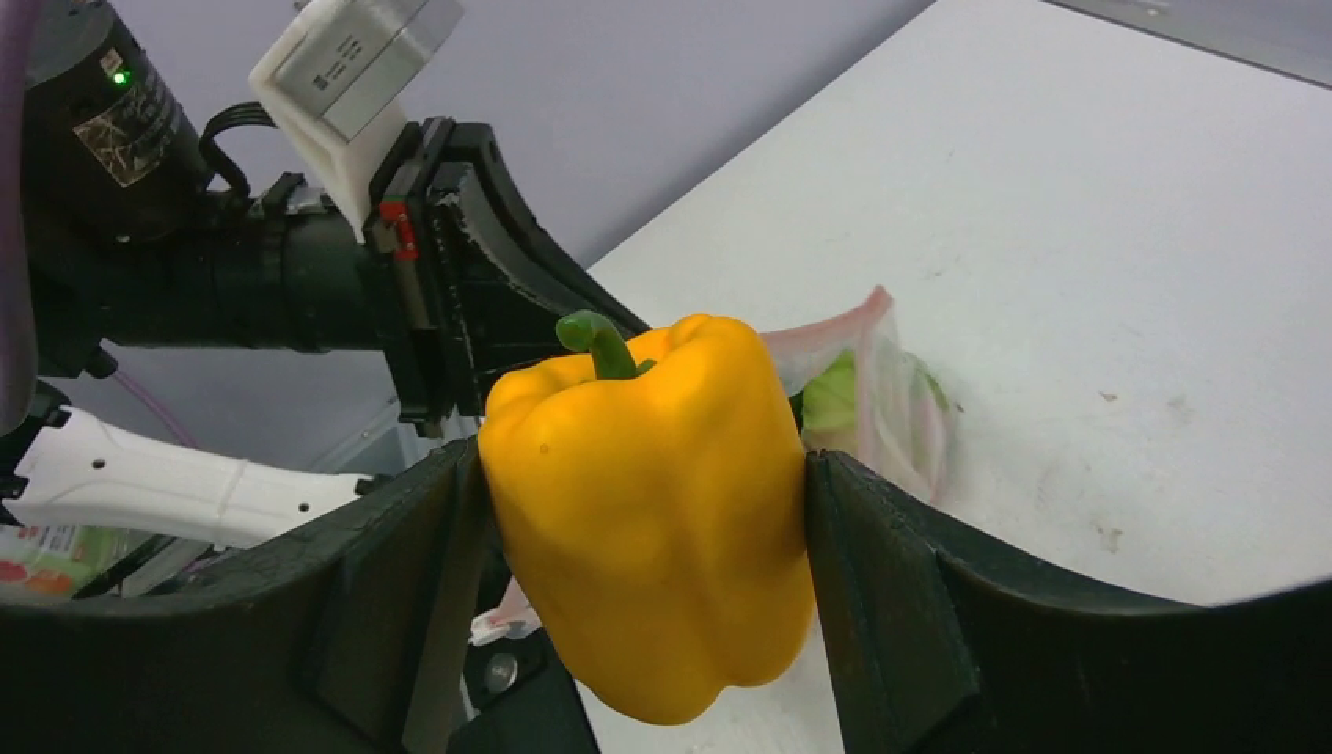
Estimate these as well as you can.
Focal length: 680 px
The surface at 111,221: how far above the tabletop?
16.1 in
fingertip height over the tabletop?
13.5 in
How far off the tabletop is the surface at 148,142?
16.5 in
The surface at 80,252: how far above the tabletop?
15.9 in
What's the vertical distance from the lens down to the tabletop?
18.2 in
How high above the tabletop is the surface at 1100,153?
0.0 in
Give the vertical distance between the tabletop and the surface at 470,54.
9.5 in
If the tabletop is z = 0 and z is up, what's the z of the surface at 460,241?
13.8 in
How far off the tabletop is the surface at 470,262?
13.5 in
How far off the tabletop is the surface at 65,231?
16.2 in
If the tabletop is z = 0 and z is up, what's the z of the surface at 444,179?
14.5 in
